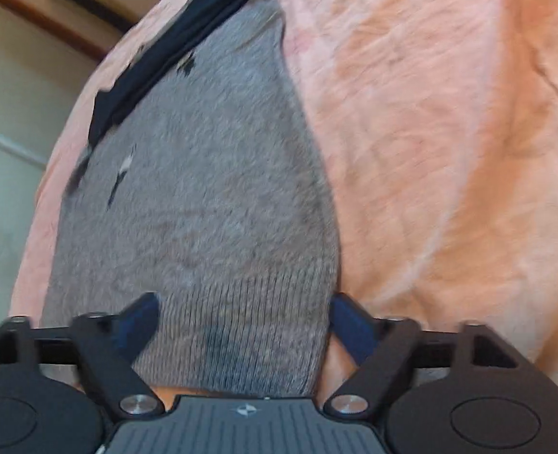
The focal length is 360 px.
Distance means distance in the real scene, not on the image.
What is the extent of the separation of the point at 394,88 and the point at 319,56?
76 mm

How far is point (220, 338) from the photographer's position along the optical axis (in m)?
0.19

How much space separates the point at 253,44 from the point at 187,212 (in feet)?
0.55

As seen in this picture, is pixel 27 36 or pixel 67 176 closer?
pixel 67 176

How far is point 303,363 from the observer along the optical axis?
0.460 ft

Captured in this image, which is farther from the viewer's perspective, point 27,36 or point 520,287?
point 27,36

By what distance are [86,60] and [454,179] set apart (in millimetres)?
1833

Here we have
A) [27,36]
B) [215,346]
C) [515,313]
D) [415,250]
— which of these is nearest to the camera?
[515,313]

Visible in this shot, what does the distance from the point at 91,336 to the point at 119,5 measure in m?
1.56

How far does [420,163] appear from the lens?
15.3 centimetres

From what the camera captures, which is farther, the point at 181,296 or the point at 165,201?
the point at 165,201

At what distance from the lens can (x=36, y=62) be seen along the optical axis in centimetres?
118.2

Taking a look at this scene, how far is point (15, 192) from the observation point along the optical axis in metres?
0.92

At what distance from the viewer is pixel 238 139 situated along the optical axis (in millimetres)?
256

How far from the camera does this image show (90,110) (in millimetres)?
682

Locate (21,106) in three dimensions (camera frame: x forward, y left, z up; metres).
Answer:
(1.049, 0.966, 0.457)

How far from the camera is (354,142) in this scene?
0.595 ft

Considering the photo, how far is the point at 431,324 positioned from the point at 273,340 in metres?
0.08

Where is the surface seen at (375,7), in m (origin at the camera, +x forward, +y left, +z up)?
(0.203, -0.068, 0.145)

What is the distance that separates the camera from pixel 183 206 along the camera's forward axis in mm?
271

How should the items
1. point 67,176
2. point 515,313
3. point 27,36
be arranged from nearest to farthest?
point 515,313 → point 67,176 → point 27,36

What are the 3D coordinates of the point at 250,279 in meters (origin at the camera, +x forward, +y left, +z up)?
(0.193, 0.015, -0.028)

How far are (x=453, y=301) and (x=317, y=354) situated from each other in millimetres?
57
